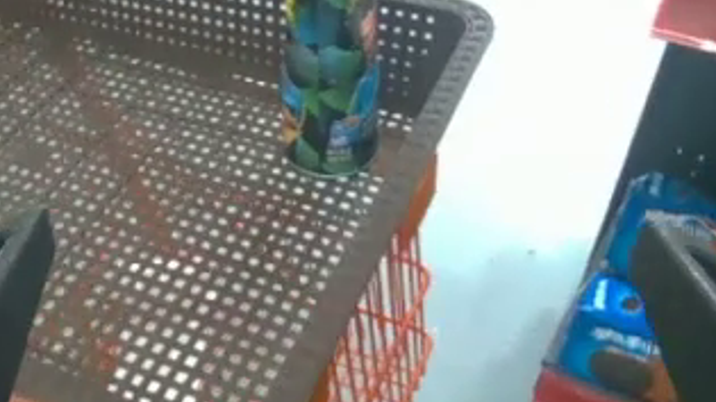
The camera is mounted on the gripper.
How long would a straight line from the can at <335, 12> to pixel <62, 107> be? Answer: 10.1 in
What's the depth to the can at <335, 12>? Answer: 16.2 in
Is the distance from the camera to pixel <694, 155> smaller than the distance from the camera to pixel <346, 107>? Yes or no? Answer: no
Is it pixel <62, 107> or pixel <512, 319> that's farther from the camera? Answer: pixel <512, 319>
How far from the camera would you say pixel <392, 214> is? Answer: 15.1 in
Pixel <271, 126> to pixel <694, 155>, how far? Answer: 18.4 in
Which is at a greater distance from the camera, pixel <271, 126> or pixel <453, 203>? Answer: pixel <453, 203>
I need the actual distance from pixel <392, 214> to pixel <453, 203>, not the on-screen one. Answer: 47.8 in
